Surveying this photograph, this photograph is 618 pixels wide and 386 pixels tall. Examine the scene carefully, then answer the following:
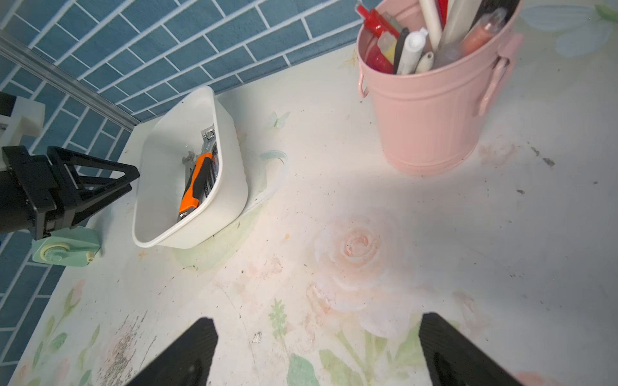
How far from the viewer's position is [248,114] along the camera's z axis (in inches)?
16.19

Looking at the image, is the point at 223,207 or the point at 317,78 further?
the point at 317,78

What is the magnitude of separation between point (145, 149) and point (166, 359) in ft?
1.347

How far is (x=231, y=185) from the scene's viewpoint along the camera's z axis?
0.284m

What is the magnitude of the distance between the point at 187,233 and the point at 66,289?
1.410ft

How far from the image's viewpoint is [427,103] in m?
0.149

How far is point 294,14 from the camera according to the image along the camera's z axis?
0.374 meters

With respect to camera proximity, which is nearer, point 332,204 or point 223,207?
point 332,204

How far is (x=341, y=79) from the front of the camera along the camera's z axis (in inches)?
13.09

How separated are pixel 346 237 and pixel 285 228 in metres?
0.081

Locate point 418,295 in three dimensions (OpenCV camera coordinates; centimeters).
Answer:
(9.4, 7.9, 18.9)

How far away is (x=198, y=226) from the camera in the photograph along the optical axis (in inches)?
11.16

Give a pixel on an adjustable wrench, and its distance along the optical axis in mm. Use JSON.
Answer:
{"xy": [197, 177], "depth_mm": 340}

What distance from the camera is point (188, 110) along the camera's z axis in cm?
39.6

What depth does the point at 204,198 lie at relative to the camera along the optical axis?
33.6 centimetres

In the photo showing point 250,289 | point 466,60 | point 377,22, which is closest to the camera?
point 466,60

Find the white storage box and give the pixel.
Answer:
(207, 96)

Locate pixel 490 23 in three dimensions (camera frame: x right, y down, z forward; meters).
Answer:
(0.100, -0.091, 0.120)

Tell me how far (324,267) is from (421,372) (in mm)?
113
